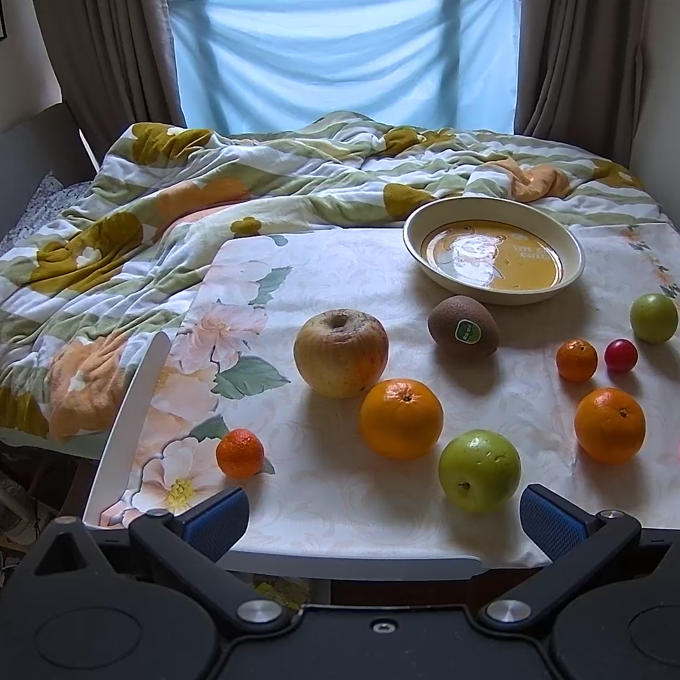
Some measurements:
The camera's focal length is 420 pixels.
camera to the kiwi distance pls
A: 542 mm B: 334 mm C: 878 mm
B
When you look at this photo, can you tell me which of the two, the green fruit seen at x=480, y=472 or the cream bowl, is positioned farther away from the camera that took it?
A: the green fruit B: the cream bowl
B
For my lab report, what is the width of the green fruit seen at x=480, y=472?
A: 35 mm B: 52 mm C: 79 mm D: 120 mm
B
What gripper opening do I need for the kiwi?
A: 23 mm B: 59 mm C: 37 mm D: 94 mm
B
